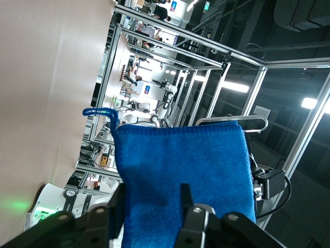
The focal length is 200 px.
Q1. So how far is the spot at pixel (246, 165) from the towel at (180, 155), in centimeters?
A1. roughly 5.8 centimeters

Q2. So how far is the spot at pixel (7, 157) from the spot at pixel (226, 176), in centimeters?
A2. roughly 56.1 centimeters

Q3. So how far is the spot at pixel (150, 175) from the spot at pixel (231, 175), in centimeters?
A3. roughly 6.8 centimeters

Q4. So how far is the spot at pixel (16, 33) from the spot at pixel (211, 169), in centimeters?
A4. roughly 48.2 centimeters

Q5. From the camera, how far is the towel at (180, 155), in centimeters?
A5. roughly 16.7 centimeters

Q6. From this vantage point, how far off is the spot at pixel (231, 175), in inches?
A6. roughly 6.7 inches

